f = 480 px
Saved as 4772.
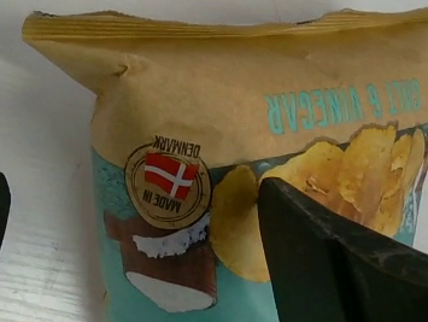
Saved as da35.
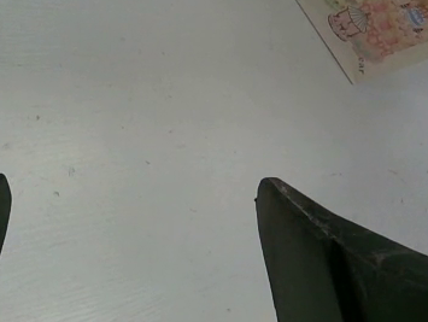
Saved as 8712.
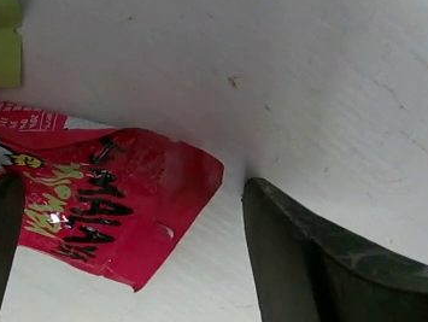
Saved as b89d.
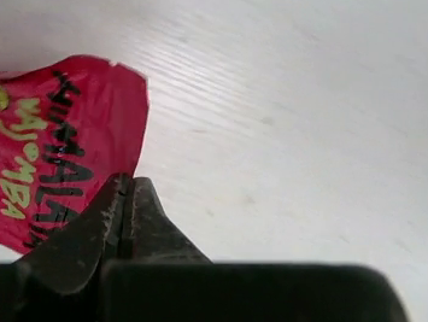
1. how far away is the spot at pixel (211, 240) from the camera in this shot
About 24.7 centimetres
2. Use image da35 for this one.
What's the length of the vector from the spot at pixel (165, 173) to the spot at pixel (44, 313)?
About 14.1 centimetres
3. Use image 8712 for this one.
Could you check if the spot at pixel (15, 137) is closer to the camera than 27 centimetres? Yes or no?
Yes
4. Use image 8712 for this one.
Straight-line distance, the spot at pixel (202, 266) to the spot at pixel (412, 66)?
About 10.0 centimetres
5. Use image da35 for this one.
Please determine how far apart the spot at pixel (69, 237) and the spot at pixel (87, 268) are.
About 2.6 centimetres
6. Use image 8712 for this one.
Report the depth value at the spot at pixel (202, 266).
About 18.1 centimetres
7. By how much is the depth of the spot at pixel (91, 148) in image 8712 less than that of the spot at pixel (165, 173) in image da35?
26.1 centimetres
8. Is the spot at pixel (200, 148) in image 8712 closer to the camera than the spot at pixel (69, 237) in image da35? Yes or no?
Yes
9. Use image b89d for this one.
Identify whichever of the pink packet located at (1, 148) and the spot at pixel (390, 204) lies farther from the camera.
The spot at pixel (390, 204)
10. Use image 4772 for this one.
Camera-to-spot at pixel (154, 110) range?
About 14.1 centimetres
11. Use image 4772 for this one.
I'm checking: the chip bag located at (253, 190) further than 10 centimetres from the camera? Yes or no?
Yes
